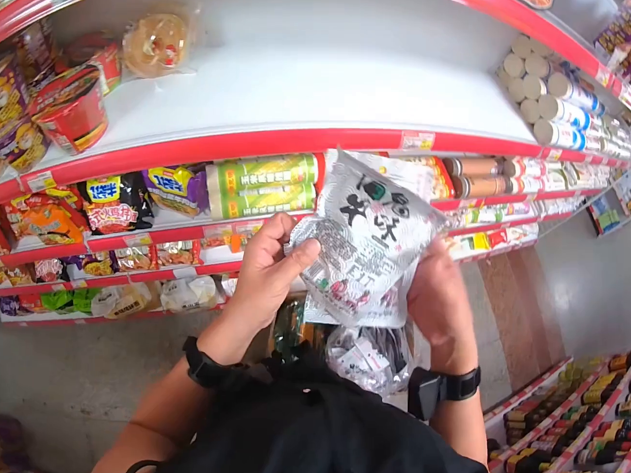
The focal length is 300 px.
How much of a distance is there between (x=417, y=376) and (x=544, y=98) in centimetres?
73.3

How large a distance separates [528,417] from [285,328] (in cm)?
128.1

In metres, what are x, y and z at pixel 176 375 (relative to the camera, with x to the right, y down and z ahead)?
(-0.155, 0.155, 0.280)

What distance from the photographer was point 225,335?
0.926 ft

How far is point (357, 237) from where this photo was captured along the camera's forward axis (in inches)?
10.85

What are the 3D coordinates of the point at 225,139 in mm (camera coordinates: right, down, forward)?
(-223, -241, 690)

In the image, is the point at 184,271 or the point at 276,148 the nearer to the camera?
the point at 276,148

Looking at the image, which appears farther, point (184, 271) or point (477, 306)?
point (477, 306)

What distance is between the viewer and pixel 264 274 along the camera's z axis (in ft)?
0.916

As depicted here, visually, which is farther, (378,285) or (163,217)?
(163,217)

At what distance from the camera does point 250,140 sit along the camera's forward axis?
0.704 meters

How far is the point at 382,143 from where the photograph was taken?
2.388 feet

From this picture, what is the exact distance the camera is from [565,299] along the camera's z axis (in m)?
1.486

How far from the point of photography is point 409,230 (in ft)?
0.892

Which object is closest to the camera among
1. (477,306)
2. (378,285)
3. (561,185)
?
(378,285)

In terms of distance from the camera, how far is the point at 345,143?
732 mm

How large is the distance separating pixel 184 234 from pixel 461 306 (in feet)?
2.072

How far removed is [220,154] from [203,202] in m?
0.138

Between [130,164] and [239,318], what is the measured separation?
24.01 inches

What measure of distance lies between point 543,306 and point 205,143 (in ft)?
6.733

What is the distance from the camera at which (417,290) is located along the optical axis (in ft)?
1.092

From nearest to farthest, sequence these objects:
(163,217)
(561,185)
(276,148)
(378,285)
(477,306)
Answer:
1. (378,285)
2. (163,217)
3. (276,148)
4. (561,185)
5. (477,306)

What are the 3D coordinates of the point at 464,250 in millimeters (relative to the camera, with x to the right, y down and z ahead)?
(817, 76, 1493)
